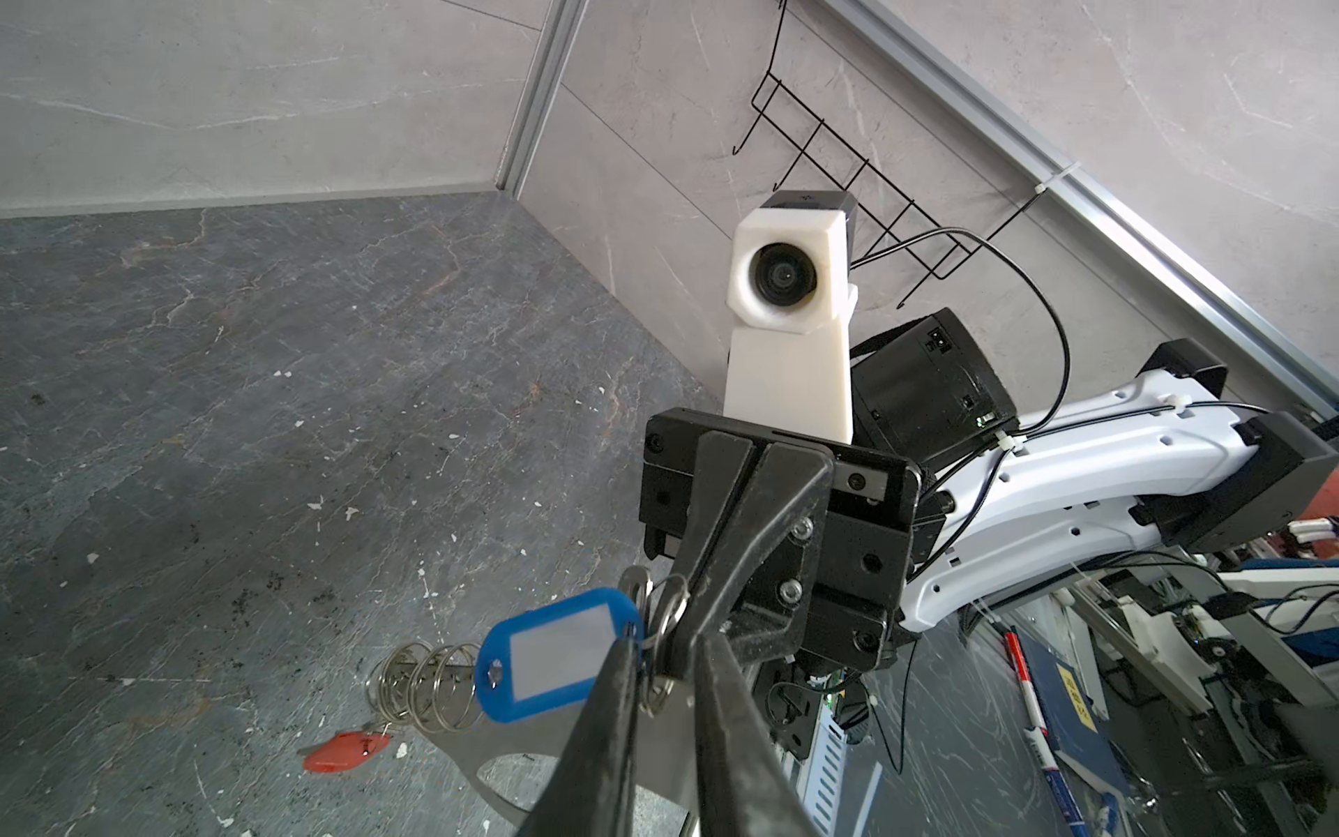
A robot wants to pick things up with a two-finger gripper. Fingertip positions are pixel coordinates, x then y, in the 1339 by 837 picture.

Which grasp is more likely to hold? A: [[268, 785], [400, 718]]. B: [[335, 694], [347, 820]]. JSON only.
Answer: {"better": "A", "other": "blocked"}

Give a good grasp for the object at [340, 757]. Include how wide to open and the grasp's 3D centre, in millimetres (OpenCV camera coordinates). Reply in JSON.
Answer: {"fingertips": [[285, 782], [391, 734]], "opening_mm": 53, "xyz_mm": [-200, 205, 285]}

